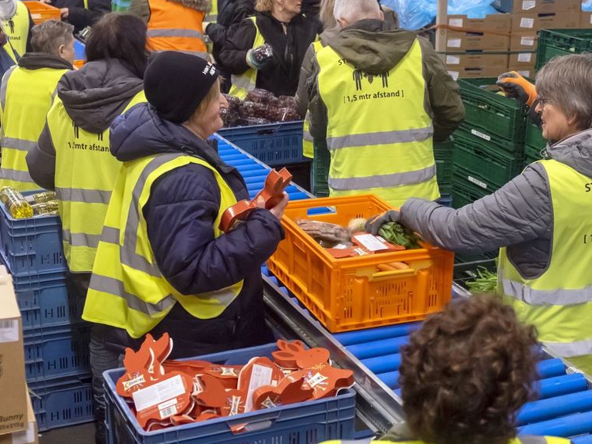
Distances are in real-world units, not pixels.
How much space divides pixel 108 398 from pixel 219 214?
675mm

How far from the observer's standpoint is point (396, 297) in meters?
3.19

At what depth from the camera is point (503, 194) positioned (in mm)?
3007

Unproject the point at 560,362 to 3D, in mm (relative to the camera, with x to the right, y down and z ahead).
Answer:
(872, 463, 3068)

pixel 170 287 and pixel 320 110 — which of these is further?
pixel 320 110

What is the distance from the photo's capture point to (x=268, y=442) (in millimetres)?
2595

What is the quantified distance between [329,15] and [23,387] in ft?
11.5

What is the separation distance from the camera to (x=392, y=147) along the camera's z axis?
4.51 metres

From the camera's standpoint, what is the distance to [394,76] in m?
4.42

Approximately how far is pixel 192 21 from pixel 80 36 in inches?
82.2

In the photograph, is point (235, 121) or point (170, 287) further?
point (235, 121)

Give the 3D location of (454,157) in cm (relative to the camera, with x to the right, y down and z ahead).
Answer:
(107, -44, 633)

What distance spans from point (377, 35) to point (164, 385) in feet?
7.75

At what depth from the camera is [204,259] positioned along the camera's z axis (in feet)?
9.41

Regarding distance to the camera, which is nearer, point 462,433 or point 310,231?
point 462,433

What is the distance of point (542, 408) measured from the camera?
277 cm

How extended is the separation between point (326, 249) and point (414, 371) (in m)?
1.48

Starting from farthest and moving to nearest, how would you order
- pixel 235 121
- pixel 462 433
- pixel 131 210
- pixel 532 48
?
pixel 532 48 > pixel 235 121 > pixel 131 210 > pixel 462 433

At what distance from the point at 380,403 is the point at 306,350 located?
30 centimetres

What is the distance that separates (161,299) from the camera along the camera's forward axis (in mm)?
3061

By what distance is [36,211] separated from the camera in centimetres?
441

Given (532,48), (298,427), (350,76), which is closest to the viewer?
(298,427)

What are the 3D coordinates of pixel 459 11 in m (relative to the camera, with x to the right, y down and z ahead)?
(1.63, -2.09, 9.30)
